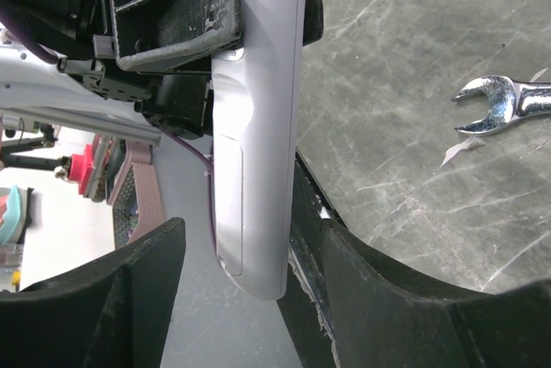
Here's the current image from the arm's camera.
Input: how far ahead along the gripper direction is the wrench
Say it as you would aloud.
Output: four inches
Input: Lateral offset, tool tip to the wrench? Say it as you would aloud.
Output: right seven inches
